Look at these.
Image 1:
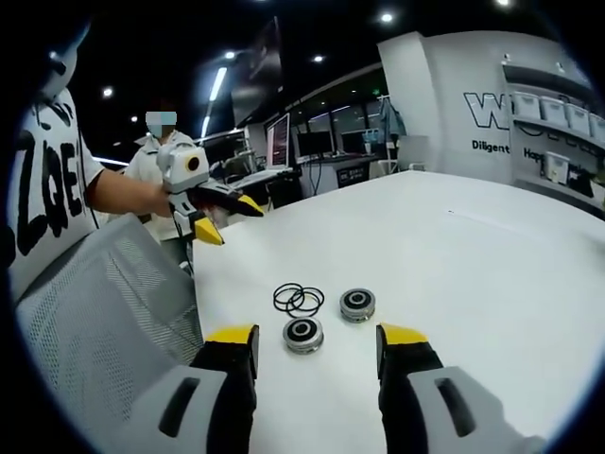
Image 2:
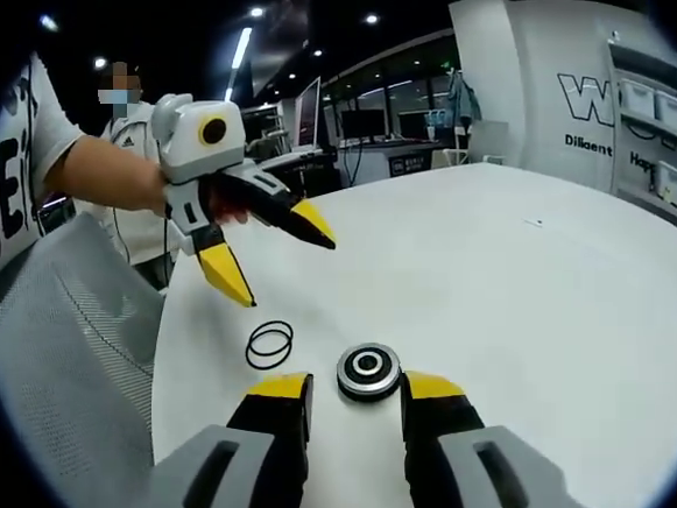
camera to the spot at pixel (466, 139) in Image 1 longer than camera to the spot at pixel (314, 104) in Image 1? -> no
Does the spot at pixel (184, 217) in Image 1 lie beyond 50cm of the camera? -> no
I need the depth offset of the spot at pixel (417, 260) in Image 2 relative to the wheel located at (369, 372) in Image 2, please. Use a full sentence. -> Along the optical axis, the spot at pixel (417, 260) in Image 2 is offset behind the wheel located at (369, 372) in Image 2 by 15cm.
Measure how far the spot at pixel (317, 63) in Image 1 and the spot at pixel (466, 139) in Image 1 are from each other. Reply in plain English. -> Straight-line distance, the spot at pixel (317, 63) in Image 1 to the spot at pixel (466, 139) in Image 1: 295cm.
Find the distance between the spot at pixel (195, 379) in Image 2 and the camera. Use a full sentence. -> The z-distance from the camera to the spot at pixel (195, 379) in Image 2 is 17cm.
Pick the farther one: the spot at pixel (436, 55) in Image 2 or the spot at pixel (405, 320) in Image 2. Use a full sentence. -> Between the spot at pixel (436, 55) in Image 2 and the spot at pixel (405, 320) in Image 2, the object deeper in the scene is the spot at pixel (436, 55) in Image 2.
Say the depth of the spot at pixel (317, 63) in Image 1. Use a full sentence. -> The distance between the lens and the spot at pixel (317, 63) in Image 1 is 282cm.
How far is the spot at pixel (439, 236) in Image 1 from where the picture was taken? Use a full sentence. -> From where the picture was taken, the spot at pixel (439, 236) in Image 1 is about 34cm away.
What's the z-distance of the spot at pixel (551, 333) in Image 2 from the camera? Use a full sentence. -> The depth of the spot at pixel (551, 333) in Image 2 is 14cm.
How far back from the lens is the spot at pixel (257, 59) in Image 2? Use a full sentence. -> The spot at pixel (257, 59) in Image 2 has a depth from the camera of 72cm.
